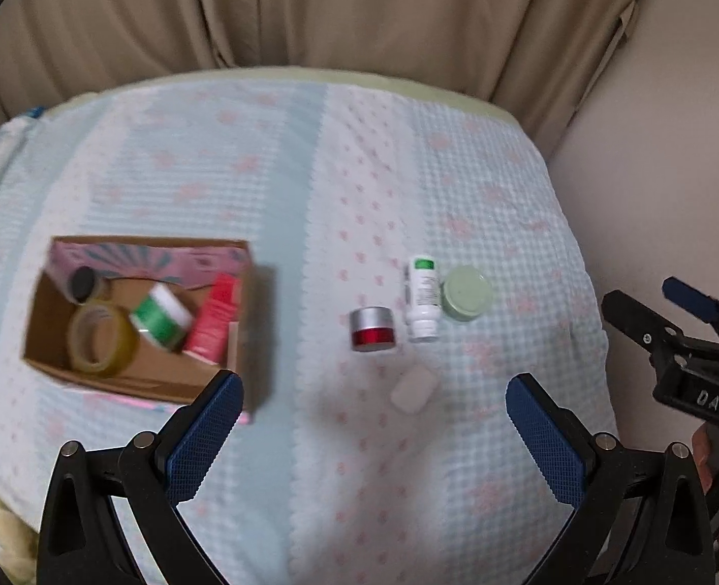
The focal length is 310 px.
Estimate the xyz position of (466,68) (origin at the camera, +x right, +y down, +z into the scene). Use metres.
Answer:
(0.271, -0.589, 0.641)

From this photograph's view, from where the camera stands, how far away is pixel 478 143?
0.585 m

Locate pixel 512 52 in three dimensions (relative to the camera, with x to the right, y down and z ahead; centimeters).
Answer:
(39.7, -64.5, 58.4)

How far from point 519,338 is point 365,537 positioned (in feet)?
1.145

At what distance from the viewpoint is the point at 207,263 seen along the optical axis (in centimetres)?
35.4

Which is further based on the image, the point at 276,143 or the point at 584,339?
the point at 276,143

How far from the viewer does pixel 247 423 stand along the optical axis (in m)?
0.343

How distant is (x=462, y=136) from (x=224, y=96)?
0.525m

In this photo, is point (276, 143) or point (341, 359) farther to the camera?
point (276, 143)

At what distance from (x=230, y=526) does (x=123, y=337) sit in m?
0.272

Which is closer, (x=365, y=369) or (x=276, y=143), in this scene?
(x=365, y=369)

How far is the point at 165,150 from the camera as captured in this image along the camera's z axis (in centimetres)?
47.6

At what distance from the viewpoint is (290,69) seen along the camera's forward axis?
0.621 meters

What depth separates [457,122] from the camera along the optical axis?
60.5 cm

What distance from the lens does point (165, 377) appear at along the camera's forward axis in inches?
13.20

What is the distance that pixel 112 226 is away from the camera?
406 millimetres

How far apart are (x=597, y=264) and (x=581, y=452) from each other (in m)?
0.717
